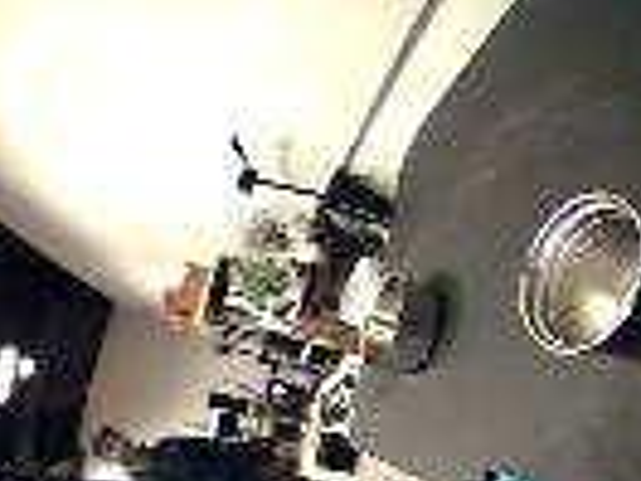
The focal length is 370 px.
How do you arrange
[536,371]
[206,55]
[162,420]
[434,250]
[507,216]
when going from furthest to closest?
[162,420], [206,55], [434,250], [507,216], [536,371]

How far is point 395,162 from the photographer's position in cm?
138.5

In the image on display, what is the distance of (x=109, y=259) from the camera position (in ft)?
11.693

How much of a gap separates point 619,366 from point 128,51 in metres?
1.386

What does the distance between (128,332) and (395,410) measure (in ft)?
22.620

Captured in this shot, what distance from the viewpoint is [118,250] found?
3.138m

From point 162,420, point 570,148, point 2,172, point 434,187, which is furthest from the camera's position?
point 162,420

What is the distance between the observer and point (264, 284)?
69.24 inches

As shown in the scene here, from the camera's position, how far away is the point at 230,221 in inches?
84.85

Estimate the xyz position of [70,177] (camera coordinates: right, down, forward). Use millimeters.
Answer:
(-1462, -446, 1925)

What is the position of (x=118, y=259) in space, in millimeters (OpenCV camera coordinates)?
(-2070, 125, 3475)

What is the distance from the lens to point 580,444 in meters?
0.241

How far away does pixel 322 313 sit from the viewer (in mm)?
1725

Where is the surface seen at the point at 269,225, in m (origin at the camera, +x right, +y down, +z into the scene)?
(-0.249, -0.077, 1.814)

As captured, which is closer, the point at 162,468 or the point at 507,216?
the point at 507,216

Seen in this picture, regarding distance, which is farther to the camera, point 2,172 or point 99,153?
point 2,172

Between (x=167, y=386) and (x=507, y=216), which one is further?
(x=167, y=386)

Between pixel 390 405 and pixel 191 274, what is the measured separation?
260.7 cm

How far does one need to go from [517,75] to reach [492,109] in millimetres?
81

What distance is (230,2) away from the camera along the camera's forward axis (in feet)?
2.888

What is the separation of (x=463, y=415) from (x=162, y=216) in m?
2.236

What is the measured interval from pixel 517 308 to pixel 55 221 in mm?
3373

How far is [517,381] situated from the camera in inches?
14.09
